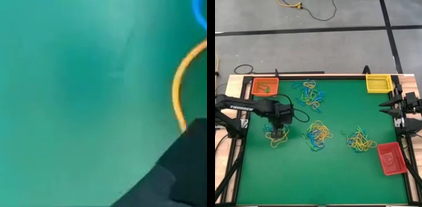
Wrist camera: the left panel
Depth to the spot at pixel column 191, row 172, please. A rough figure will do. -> 7 cm.
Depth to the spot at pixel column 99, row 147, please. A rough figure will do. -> 13 cm.
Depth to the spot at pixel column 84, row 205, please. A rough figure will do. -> 14 cm.
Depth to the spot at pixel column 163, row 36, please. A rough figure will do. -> 12 cm.
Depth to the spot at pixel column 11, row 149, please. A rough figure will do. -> 14 cm.
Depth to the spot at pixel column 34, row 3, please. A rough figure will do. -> 12 cm.
